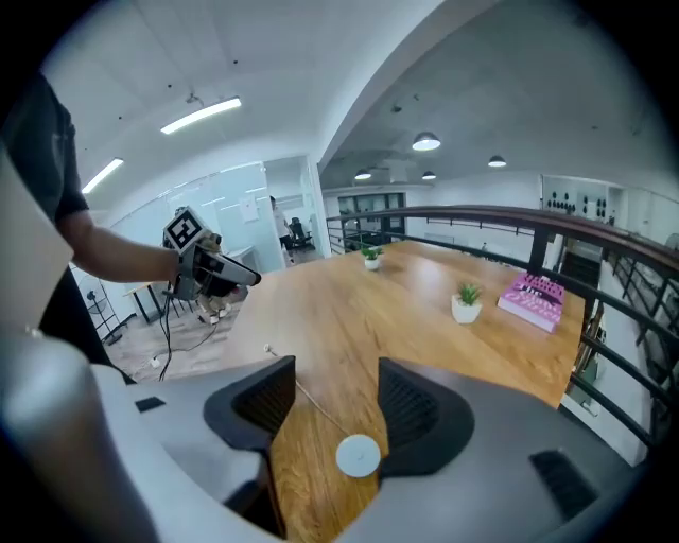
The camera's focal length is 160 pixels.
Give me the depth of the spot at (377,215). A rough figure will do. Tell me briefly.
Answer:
Looks like 1.6 metres.
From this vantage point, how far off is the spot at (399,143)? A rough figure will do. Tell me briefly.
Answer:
Somewhere near 4.2 metres.
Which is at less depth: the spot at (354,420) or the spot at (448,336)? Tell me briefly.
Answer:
It looks like the spot at (354,420) is nearer.
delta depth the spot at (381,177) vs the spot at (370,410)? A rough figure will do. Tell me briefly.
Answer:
Just about 4.9 metres.
